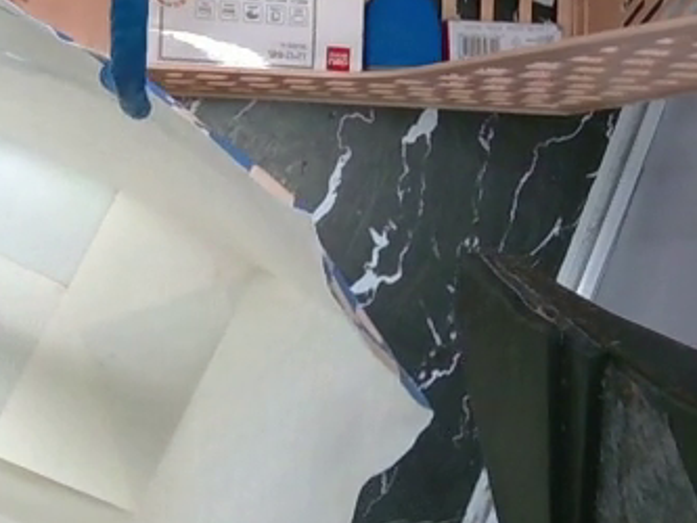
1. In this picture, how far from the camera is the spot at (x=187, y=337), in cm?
About 44.4 cm.
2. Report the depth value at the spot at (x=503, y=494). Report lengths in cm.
Close to 13.2 cm.
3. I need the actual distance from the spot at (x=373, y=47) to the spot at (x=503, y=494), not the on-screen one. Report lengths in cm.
Straight line: 33.1 cm.
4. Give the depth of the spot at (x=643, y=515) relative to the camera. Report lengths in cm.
Approximately 8.8 cm.
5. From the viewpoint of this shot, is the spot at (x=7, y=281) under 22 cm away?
No
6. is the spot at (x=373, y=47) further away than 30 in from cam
No
